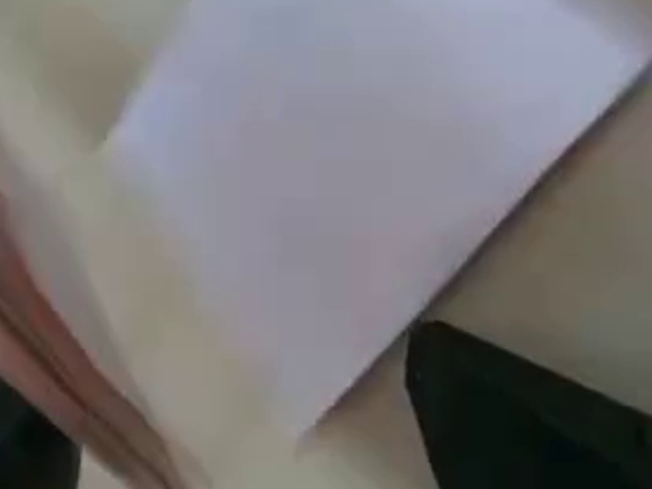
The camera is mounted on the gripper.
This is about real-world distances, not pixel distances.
Query: distance point (636, 454) and point (451, 487)
Result: 31mm
Query: How far are point (584, 459) and point (435, 452) from each other?
Result: roughly 31mm
Query: depth of point (555, 485)
Result: Its depth is about 79mm.
